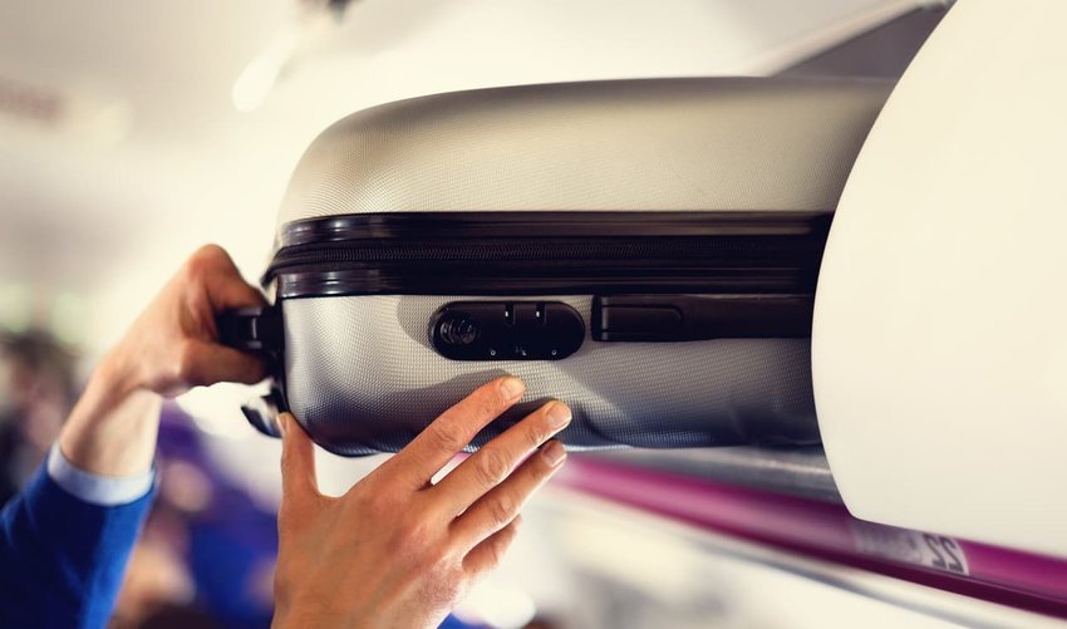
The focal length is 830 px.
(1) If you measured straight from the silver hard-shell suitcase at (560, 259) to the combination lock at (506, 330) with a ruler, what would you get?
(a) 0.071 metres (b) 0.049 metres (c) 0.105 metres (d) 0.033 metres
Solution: b
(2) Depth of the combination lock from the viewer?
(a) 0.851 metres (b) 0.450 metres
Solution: b
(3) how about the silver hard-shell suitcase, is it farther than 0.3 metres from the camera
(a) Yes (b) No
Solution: a
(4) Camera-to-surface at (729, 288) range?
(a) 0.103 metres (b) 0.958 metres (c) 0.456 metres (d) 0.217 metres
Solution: c
